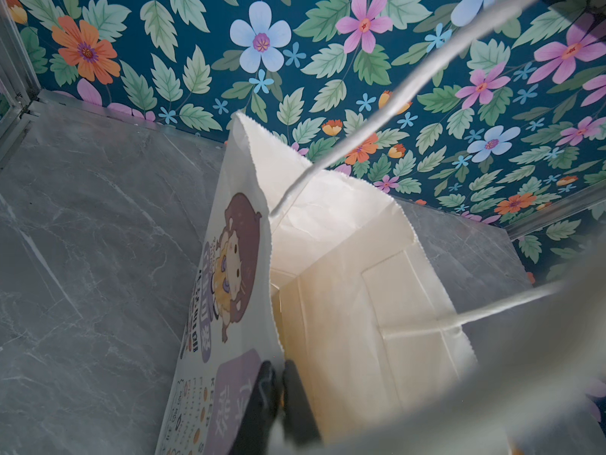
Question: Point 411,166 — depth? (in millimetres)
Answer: About 599 mm from the camera.

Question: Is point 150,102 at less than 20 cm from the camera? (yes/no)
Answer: no

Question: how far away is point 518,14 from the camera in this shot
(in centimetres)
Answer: Depth: 37.9 cm.

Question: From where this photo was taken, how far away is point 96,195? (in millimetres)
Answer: Approximately 339 mm.

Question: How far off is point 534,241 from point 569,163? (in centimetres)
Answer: About 24.9 cm.

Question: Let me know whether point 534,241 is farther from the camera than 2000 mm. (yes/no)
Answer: no

